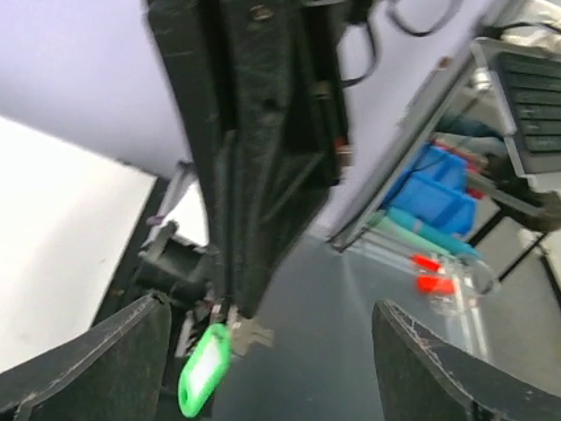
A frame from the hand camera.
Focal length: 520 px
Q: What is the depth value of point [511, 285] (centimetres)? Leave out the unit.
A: 255.0
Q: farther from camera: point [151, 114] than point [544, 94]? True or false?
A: True.
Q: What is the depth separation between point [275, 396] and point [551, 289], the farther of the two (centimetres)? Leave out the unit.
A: 207.0
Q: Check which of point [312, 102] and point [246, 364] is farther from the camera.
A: point [246, 364]
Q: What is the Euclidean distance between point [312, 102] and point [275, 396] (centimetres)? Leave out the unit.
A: 49.8
